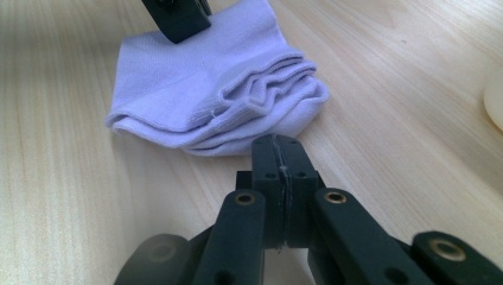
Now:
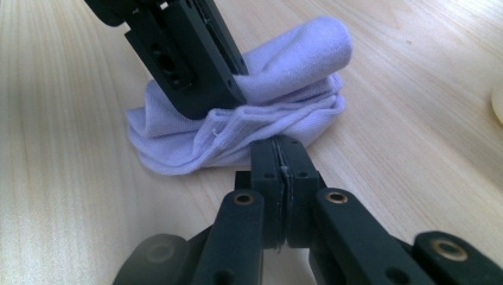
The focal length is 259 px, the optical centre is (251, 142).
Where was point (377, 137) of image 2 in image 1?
[371, 134]
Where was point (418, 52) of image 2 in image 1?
[412, 52]
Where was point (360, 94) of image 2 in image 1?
[354, 92]
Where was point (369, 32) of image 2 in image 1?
[365, 31]
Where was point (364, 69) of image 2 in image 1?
[359, 67]
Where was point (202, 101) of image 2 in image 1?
moved
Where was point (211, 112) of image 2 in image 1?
moved
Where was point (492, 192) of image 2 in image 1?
[483, 189]
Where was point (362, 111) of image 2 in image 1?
[356, 108]
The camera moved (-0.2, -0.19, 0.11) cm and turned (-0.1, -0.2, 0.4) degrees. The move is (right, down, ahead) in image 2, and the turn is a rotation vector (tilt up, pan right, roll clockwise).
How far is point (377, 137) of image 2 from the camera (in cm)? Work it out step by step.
Same point in image 1: (371, 134)
Lens distortion: small
Without the rotation = (371, 134) rotated by (0.1, 0.2, -0.4) degrees = (372, 133)
Shift in x = 372 - 377 = -5 px, too small to triangulate
Depth by eye ≈ 12.2 cm
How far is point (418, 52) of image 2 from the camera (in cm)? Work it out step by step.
Same point in image 1: (412, 52)
Lens distortion: small
Without the rotation = (412, 52) rotated by (0.1, 0.2, -0.4) degrees = (413, 50)
Shift in x = 413 - 418 = -5 px, too small to triangulate
Depth by eye ≈ 15.2 cm
